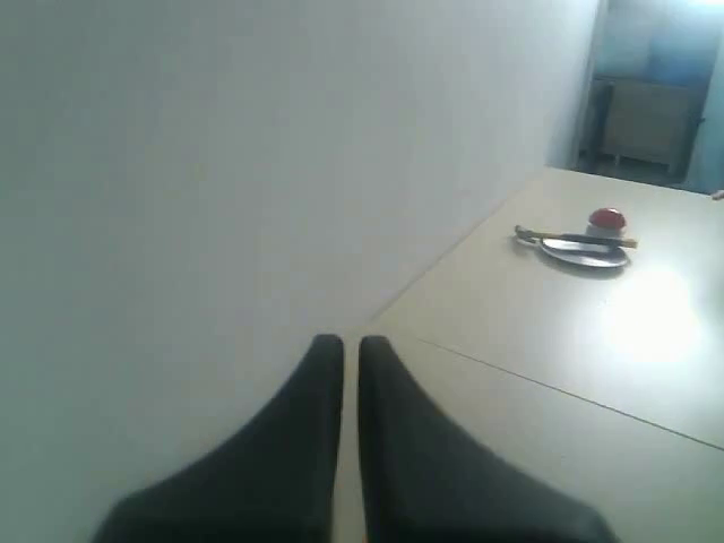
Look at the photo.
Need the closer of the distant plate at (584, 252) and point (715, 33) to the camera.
The distant plate at (584, 252).
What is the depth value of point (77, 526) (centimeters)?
Roughly 53.2 centimeters.
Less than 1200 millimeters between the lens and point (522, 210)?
No.
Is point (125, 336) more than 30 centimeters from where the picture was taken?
Yes.
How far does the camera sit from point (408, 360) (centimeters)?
Roughly 90.3 centimeters.
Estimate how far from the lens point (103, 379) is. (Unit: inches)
Roughly 20.0 inches.
